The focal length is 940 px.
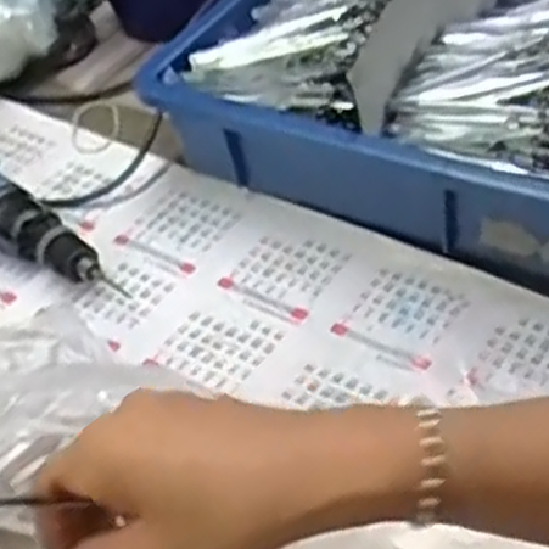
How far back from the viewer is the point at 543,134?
1.706 ft

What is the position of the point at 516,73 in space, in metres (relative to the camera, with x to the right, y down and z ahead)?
(0.145, -0.120, 0.555)

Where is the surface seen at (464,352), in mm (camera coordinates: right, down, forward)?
(106, 44, 516)

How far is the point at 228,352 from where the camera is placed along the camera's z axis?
0.537 m

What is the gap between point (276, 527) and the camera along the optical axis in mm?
324

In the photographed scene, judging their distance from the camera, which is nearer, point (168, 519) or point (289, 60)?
point (168, 519)

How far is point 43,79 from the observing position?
0.759 meters

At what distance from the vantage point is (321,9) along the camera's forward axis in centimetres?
63.4

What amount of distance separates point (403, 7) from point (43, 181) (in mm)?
270

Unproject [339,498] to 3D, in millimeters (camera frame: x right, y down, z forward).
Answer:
(22, 77, 320)

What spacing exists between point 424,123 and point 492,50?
0.244 feet

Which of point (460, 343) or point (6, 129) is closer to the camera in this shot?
point (460, 343)

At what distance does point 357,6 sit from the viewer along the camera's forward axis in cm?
61.8

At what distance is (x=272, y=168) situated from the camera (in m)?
0.598

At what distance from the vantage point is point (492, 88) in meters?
0.561

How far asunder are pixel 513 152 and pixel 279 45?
0.177 meters

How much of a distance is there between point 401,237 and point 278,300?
85 millimetres

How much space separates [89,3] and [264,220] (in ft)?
1.029

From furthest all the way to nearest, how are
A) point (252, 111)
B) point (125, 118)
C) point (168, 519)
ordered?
point (125, 118)
point (252, 111)
point (168, 519)

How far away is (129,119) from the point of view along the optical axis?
28.15 inches

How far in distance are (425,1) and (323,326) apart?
247mm

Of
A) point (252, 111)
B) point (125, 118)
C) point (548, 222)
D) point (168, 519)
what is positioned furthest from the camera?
point (125, 118)

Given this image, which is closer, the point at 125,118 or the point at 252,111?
the point at 252,111
